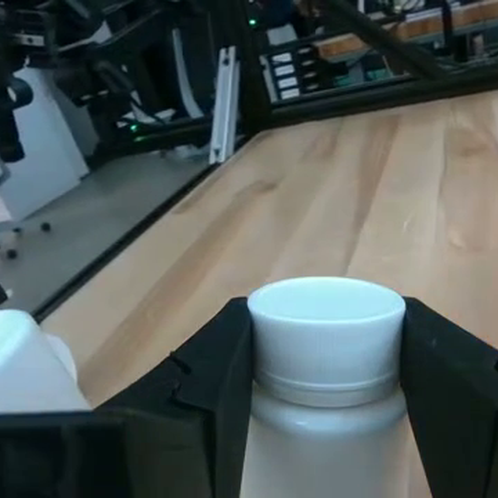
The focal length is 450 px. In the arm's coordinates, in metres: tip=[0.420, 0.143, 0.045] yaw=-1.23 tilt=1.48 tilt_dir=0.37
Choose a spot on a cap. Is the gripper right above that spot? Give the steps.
Cap: pixel (325, 325)
Going straight down, the gripper lands at: (331, 325)
Error right in the image ≈ 0.000 m
Error up in the image ≈ -0.017 m
Image right, in the arm's axes = (cos(yaw), sin(yaw)) = (cos(-1.23), sin(-1.23)) = (0.334, -0.942)
Image up, in the arm's axes = (-sin(yaw), cos(yaw)) = (0.942, 0.334)
Move = error right × image right + error up × image up = 0.000 × (0.334, -0.942) + (-0.017) × (0.942, 0.334) = (-0.016, -0.006) m
Target = tip + move = (0.420, 0.143) + (-0.016, -0.006) = (0.404, 0.137) m
Length of the move = √((-0.016)² + (-0.006)²) = 0.017 m
Lined up (within 0.02 m)? 0.017 < 0.02, so yes
